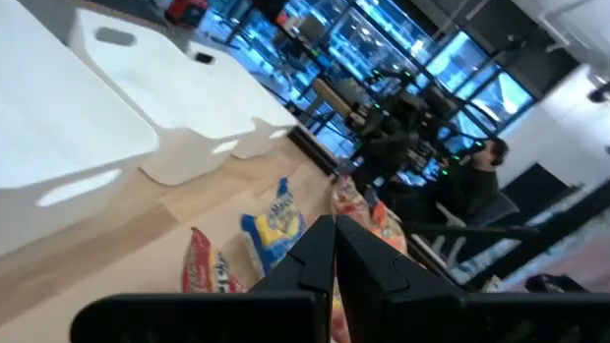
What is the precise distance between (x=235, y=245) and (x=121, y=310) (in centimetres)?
33.7

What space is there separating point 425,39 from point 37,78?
13.310 feet

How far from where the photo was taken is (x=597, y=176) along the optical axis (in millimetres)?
3403

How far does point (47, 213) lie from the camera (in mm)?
194

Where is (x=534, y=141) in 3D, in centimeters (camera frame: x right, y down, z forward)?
(259.9, -34.5, 358.2)

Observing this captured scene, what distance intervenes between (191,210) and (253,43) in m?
3.922

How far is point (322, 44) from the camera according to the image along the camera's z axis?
3698mm

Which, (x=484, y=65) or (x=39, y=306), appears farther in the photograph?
(x=484, y=65)

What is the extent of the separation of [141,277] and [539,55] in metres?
4.443

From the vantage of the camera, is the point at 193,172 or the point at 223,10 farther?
the point at 223,10

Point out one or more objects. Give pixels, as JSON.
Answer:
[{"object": "person", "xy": [488, 165]}]

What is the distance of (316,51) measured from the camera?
146.09 inches

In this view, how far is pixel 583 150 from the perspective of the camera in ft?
11.228

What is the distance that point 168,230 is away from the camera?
30.7 centimetres

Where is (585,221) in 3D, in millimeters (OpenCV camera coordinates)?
(607, 108, 681)

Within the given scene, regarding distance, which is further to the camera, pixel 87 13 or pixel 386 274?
pixel 87 13

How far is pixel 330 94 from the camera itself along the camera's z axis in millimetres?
2338

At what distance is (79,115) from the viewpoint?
266 millimetres
